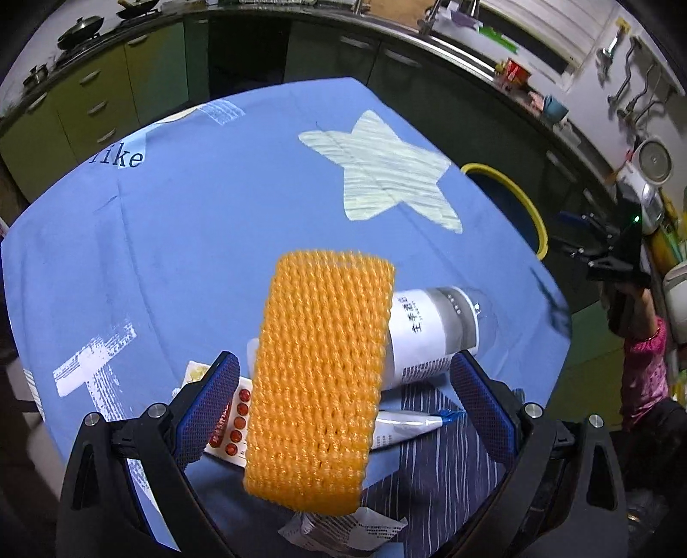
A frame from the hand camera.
Prompt: what depth is the blue star-print tablecloth near x=206, y=223 at
Use mm.
Response: 218 mm

Prompt: what depth is the spot at x=229, y=365 at
Use mm.
Response: 99 mm

Prompt: what depth is the spot at x=406, y=208 at
Use mm.
Response: 277 mm

